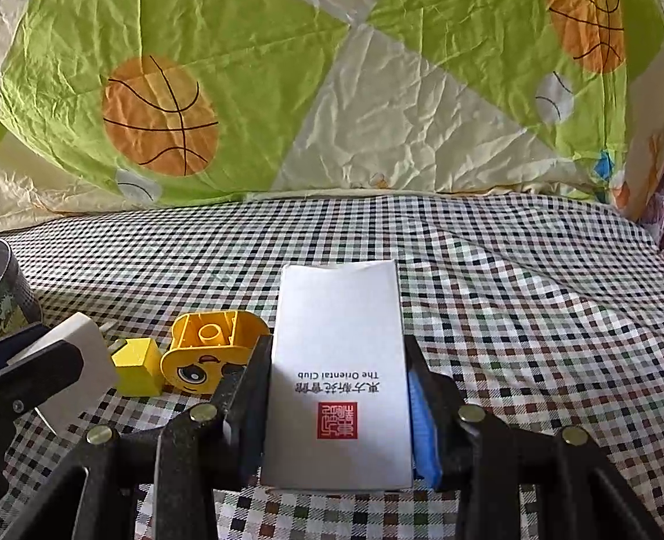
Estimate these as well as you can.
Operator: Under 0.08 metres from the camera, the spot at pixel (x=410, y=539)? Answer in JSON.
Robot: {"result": false}
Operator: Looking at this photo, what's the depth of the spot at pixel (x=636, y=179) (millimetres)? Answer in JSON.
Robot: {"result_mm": 376}
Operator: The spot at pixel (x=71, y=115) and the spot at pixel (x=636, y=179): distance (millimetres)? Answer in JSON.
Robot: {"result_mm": 800}
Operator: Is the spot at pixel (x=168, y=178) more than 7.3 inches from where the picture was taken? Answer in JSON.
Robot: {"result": true}
